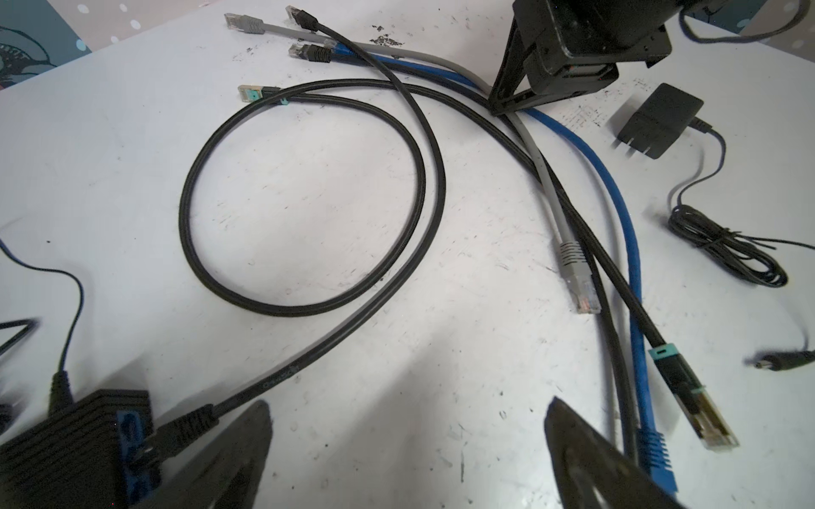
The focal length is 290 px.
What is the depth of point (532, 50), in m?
0.17
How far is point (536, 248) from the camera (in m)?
0.20
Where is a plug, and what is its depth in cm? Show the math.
Location: (658, 122)
Endpoints: (642, 105), (678, 136)
Span in pixels = √((678 − 642)² + (136 − 105)²) = 48 px
Real span ≈ 3.4 cm
Depth = focal length × real span / span in pixels = 290 × 3.4 / 48 = 20.5 cm
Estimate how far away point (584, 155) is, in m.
0.23
